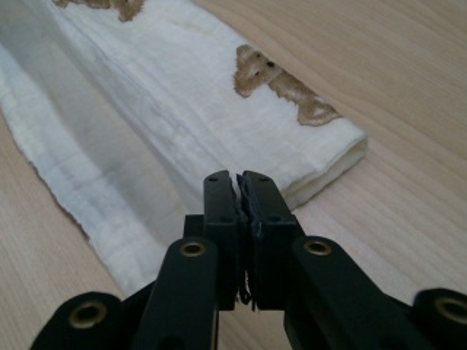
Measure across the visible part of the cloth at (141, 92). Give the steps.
Actual span ≈ 14.9 cm
Edge pixels: (38, 168), (230, 29)
Apparent span = sqrt((230 - 38)^2 + (168 - 29)^2) = 237 px
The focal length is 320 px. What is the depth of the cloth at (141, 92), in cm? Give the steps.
Depth = focal length * actual span / apparent span = 320 * 14.9 / 237 = 20.1 cm
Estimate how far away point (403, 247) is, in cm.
14.4
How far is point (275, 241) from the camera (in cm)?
7.3
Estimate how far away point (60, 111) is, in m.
0.194
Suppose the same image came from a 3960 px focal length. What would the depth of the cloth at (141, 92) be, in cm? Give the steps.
Depth = focal length * actual span / apparent span = 3960 * 14.9 / 237 = 249.0 cm
